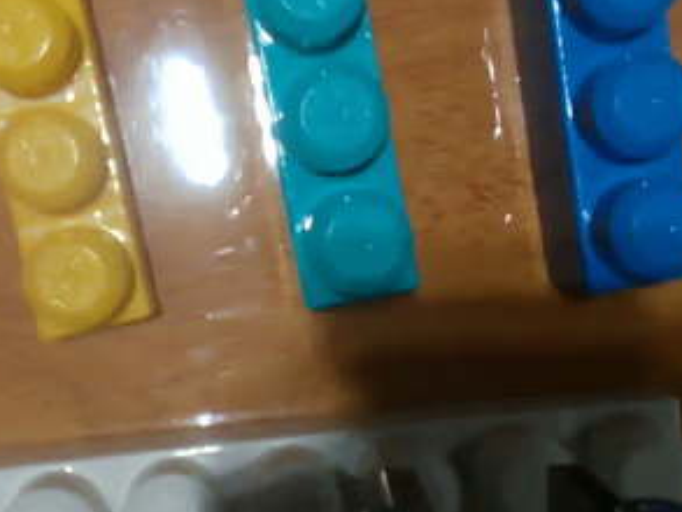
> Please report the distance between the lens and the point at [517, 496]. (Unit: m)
about 0.280 meters
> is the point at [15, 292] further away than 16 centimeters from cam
yes
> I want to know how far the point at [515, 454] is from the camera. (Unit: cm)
about 28.2 centimeters
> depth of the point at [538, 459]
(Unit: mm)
about 282 millimeters
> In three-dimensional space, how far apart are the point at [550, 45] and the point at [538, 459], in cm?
about 11.0 centimeters
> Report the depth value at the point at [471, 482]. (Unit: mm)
about 288 millimeters
